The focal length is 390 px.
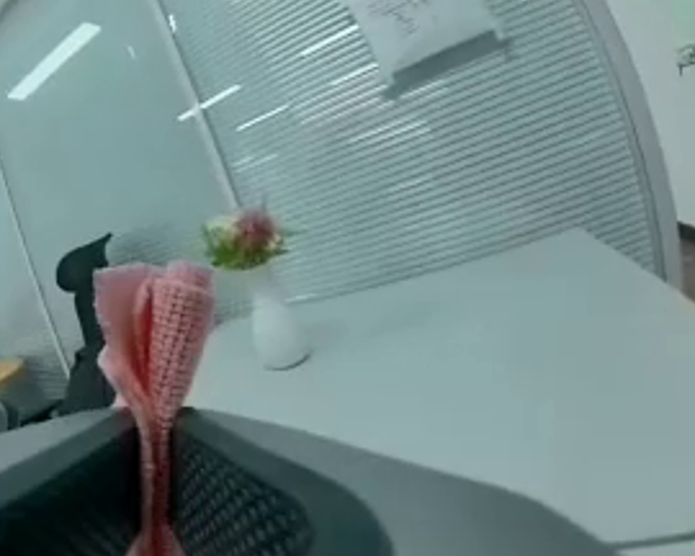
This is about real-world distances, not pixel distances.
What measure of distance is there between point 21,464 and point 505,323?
0.697m

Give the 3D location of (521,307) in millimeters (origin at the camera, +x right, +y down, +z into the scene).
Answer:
(296, 52, 710)

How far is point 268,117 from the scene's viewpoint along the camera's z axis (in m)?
1.081

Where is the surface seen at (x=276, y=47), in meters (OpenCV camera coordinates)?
(-0.160, -0.668, 1.023)

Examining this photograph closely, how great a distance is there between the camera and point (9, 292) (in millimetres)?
1477

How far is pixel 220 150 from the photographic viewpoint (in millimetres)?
1126

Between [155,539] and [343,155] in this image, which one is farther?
[343,155]

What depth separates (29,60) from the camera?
1.114 meters

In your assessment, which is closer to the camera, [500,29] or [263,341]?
[263,341]

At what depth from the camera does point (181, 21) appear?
1.022 metres

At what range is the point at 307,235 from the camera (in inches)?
45.26

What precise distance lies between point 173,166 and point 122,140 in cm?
25.1

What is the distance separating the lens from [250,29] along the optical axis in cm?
101.3

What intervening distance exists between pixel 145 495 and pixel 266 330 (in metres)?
0.662

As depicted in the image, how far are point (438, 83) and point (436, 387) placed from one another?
2.579 ft

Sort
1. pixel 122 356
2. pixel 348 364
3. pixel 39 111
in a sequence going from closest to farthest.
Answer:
pixel 122 356 → pixel 348 364 → pixel 39 111

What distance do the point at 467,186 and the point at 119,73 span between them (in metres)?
1.193

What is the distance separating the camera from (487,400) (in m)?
0.500

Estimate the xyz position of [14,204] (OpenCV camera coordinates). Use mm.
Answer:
(-1523, -323, 1327)

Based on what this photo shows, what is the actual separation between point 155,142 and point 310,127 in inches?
21.42

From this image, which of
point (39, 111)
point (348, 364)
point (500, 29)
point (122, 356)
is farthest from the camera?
point (39, 111)

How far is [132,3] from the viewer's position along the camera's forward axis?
1.015m
